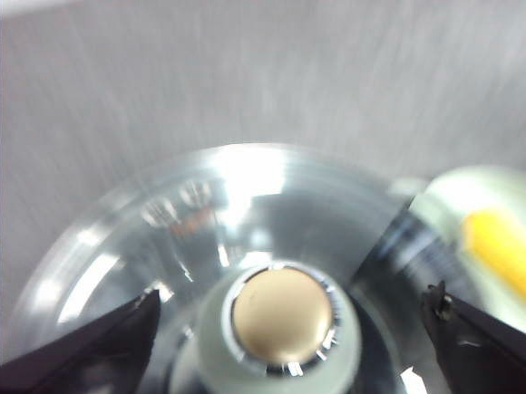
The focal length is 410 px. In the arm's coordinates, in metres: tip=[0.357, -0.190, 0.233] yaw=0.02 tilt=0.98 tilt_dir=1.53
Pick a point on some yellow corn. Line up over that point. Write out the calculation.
Yellow corn: pixel (495, 237)
Spot straight below the gripper: (288, 325)
Offset right in the picture ≈ 0.196 m
Offset up in the picture ≈ 0.143 m
Picture right, in the arm's axes = (cos(yaw), sin(yaw)) = (cos(0.02), sin(0.02)) = (1.000, 0.020)
Picture up, in the arm's axes = (-sin(yaw), cos(yaw)) = (-0.020, 1.000)
Move = offset right · picture right + offset up · picture up = 0.196 · (1.000, 0.020) + 0.143 · (-0.020, 1.000) = (0.193, 0.147) m
New position = tip + move = (0.357, -0.190) + (0.193, 0.147) = (0.550, -0.043) m
Length of the move = √(0.193² + 0.147²) = 0.243 m
Lined up to begin with (within 0.02 m)? 0.243 ≥ 0.02, so no
